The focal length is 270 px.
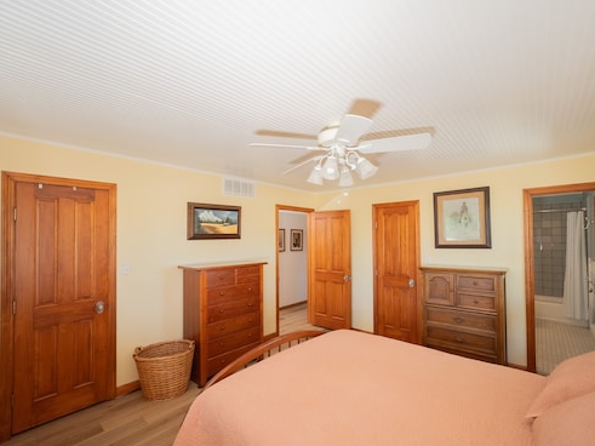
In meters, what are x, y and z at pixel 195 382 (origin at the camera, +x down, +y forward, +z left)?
(1.71, 2.89, 1.07)

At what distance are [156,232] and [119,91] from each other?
173 centimetres

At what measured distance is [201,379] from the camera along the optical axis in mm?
2787

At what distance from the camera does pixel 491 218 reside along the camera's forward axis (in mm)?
3144

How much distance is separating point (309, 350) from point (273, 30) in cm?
192

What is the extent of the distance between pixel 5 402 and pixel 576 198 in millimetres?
7731

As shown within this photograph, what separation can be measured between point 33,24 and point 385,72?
1485 mm

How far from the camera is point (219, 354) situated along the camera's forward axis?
298 centimetres

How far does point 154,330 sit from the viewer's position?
9.64 ft

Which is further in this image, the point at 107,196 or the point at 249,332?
the point at 249,332

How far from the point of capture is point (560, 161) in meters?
2.74

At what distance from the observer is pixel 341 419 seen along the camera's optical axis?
1185mm

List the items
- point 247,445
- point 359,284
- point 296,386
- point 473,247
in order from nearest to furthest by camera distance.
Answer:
point 247,445 → point 296,386 → point 473,247 → point 359,284

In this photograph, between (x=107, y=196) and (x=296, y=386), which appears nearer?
(x=296, y=386)

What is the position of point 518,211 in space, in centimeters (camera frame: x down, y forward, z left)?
(-12, 297, -255)

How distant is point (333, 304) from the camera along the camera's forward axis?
4438 millimetres

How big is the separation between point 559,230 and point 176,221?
21.0ft

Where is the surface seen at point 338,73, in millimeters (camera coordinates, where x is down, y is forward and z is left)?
(-751, 1391, -217)

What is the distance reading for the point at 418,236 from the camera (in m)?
3.65

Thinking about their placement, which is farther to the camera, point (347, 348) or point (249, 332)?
point (249, 332)

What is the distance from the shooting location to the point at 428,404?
1.27 m

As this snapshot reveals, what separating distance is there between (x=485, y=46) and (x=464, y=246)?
272 cm

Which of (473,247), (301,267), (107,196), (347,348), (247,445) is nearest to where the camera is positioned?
(247,445)
